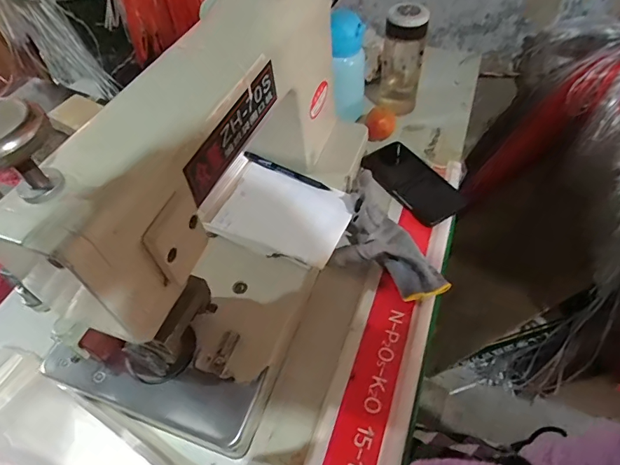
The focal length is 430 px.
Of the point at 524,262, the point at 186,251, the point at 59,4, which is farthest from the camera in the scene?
the point at 59,4

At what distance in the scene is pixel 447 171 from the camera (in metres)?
0.67

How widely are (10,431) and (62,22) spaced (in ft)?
3.95

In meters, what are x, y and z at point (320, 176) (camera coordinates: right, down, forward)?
(0.015, -0.078, 0.595)

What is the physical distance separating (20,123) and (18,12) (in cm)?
134.4

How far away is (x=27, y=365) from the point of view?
482 mm

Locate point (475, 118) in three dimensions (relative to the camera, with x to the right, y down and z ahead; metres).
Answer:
(0.432, -0.298, 1.114)

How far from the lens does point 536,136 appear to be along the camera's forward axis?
35.63 inches

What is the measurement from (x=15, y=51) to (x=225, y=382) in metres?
1.46

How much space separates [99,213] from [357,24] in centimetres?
51.4

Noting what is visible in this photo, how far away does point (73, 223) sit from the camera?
258mm

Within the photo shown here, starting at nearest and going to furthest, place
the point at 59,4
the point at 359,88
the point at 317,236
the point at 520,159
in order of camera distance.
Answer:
1. the point at 317,236
2. the point at 359,88
3. the point at 520,159
4. the point at 59,4

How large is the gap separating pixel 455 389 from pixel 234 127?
101.3 centimetres

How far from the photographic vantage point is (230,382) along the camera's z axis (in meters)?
0.43

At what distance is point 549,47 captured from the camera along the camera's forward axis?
917mm

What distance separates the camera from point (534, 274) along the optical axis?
1.06 m

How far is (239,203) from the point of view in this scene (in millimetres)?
575

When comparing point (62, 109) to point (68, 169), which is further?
point (62, 109)

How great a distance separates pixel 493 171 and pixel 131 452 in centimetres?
92.1

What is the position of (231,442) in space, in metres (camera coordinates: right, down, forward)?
(-0.075, 0.201, 0.409)

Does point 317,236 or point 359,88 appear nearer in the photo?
point 317,236

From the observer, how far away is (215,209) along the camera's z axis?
56.2 cm

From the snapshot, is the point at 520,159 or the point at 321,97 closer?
the point at 321,97
